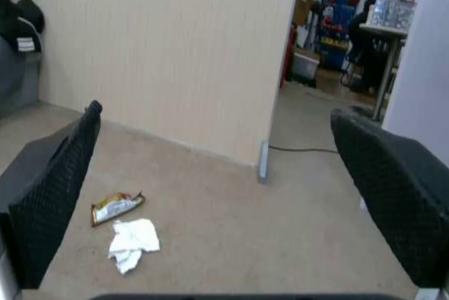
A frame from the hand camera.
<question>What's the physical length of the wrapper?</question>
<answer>18.2cm.</answer>
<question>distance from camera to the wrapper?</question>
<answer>84.4cm.</answer>
